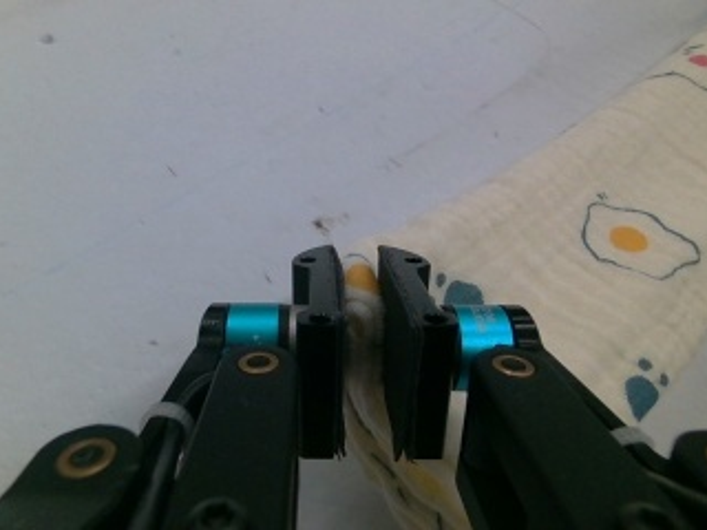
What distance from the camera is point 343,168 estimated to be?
178 millimetres

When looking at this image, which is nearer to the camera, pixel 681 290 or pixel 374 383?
pixel 374 383

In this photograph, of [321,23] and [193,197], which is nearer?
[193,197]

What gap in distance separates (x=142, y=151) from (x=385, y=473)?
5.49 inches

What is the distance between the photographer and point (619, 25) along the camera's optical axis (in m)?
0.256

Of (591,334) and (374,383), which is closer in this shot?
(374,383)

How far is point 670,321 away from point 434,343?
88mm

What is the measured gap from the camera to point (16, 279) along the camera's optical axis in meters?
0.137

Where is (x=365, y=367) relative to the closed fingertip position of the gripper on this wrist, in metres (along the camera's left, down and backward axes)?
(-0.003, 0.013, 0.016)

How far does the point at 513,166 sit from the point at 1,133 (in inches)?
7.43

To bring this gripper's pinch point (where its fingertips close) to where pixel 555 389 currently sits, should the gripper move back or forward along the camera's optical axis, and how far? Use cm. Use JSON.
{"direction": "back", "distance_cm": 4.7}

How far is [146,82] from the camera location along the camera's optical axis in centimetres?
19.1

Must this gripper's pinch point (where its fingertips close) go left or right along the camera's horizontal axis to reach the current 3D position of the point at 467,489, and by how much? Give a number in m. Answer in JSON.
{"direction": "right", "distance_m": 0.018}

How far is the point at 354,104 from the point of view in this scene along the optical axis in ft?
0.650

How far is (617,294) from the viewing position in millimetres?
131

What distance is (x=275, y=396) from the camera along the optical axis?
0.203ft

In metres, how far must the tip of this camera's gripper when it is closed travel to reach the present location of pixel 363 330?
0.016

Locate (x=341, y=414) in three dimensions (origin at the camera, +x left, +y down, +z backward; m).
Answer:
(0.002, 0.025, -0.080)

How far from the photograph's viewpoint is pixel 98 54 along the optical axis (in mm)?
198

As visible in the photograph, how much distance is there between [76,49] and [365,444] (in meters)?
0.206

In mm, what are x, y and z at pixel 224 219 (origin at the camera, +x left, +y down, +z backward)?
(44, -15, -158)

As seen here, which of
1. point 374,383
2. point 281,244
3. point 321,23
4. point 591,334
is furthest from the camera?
point 321,23

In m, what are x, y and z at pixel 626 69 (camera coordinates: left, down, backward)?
(-0.126, -0.091, -0.234)

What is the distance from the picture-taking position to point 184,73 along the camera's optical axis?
197 mm

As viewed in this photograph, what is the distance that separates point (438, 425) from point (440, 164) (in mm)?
124

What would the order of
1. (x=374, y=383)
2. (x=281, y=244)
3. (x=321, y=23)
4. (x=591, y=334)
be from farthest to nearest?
(x=321, y=23), (x=281, y=244), (x=591, y=334), (x=374, y=383)

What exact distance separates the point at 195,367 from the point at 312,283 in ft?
0.084
